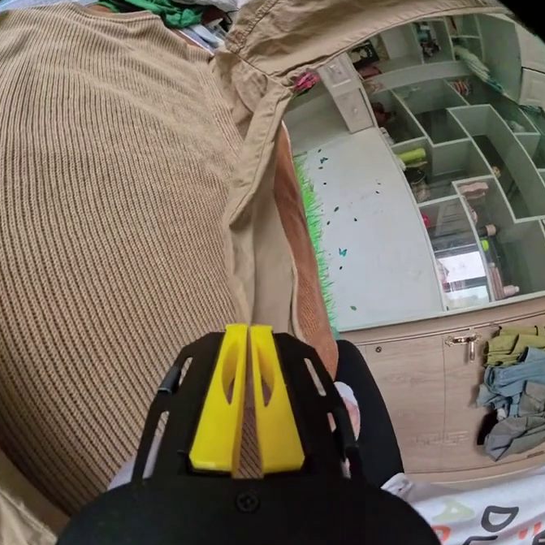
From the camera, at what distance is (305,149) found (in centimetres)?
237.4

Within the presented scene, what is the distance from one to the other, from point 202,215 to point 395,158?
224.6 cm

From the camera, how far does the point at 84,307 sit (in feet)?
0.620

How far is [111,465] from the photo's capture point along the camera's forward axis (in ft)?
0.462

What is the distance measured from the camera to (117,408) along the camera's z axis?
0.177 m

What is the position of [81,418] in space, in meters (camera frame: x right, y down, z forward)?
(-0.189, 0.134, 0.143)

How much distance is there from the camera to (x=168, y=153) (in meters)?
0.349

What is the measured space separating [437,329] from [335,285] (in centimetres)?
104.3

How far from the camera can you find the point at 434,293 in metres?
1.704

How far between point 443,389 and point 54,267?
2.585 meters

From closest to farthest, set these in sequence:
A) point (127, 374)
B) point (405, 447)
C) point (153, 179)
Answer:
point (127, 374) < point (153, 179) < point (405, 447)

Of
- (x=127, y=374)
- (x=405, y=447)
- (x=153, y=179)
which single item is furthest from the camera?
(x=405, y=447)

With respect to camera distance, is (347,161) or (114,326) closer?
(114,326)

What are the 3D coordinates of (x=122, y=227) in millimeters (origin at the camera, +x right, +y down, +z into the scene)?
(-187, -65, 254)

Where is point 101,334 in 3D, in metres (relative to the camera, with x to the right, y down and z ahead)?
(-0.182, 0.057, 0.195)

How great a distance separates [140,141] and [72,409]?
1.261 ft

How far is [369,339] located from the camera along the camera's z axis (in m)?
2.022

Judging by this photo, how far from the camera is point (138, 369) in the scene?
213 mm

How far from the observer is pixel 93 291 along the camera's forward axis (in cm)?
20.1

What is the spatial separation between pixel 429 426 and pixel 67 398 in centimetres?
269.0

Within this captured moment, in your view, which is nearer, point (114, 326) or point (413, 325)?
point (114, 326)

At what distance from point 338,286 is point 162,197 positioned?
6.508ft

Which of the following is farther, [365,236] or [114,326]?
[365,236]
